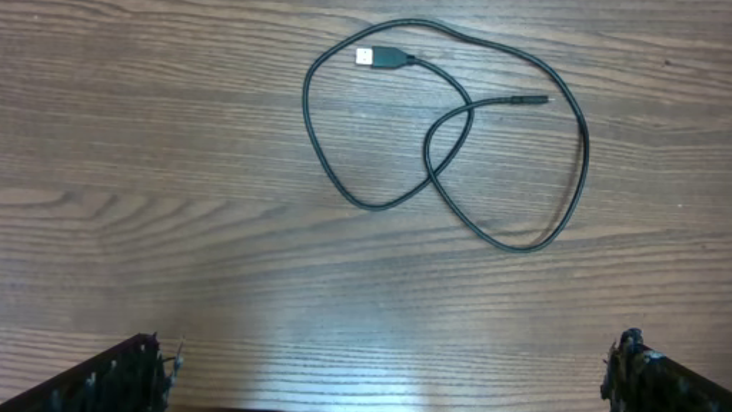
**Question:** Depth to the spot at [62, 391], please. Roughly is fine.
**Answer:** Looks like 7 cm.

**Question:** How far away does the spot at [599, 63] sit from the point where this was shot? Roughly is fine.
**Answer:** Roughly 38 cm from the viewpoint.

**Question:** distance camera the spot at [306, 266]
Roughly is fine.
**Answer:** 40 cm.

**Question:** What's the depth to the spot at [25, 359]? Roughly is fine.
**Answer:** Its depth is about 42 cm.

